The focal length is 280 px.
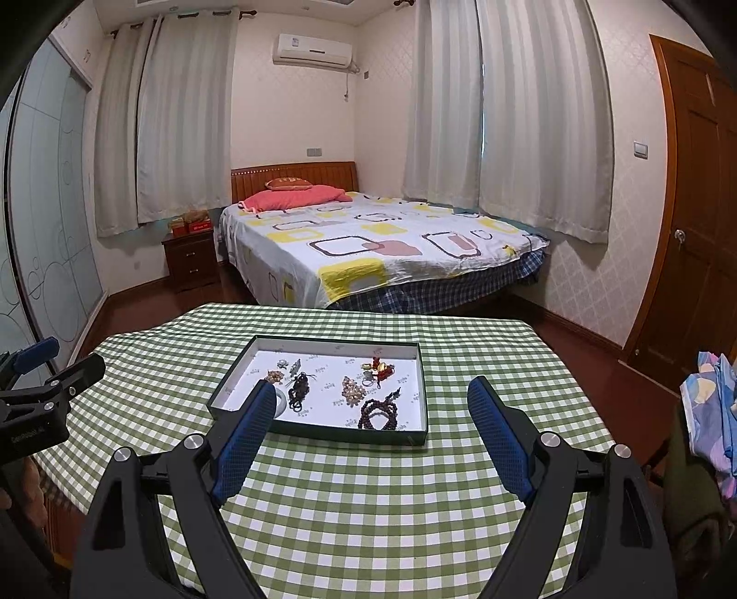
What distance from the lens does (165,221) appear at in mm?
1935

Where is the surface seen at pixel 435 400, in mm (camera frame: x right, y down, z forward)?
(101, 149, 434)

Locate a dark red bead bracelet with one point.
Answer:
(378,408)

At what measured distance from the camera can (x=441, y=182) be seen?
1.894 metres

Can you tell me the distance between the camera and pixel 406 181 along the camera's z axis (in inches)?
87.28

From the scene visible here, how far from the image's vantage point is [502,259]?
123.4cm

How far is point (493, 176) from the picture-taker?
1.596m

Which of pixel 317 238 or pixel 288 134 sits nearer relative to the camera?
pixel 317 238

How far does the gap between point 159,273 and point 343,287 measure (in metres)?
2.337

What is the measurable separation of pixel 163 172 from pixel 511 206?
270.9 centimetres

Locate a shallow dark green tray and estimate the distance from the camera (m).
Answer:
[415, 392], 0.450 m

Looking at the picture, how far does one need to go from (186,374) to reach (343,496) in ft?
1.289

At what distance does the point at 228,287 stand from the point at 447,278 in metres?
1.774

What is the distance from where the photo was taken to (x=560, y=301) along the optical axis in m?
1.508

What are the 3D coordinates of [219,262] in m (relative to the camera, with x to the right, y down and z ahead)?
(-1.466, -0.441, 2.408)

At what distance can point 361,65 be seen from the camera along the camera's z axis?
2.274 meters

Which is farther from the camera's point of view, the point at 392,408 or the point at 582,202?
the point at 582,202

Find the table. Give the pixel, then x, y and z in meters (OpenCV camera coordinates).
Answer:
(461, 484), at (0.111, 0.222, 0.294)

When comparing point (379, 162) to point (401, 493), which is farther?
point (379, 162)

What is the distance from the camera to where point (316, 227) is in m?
1.312
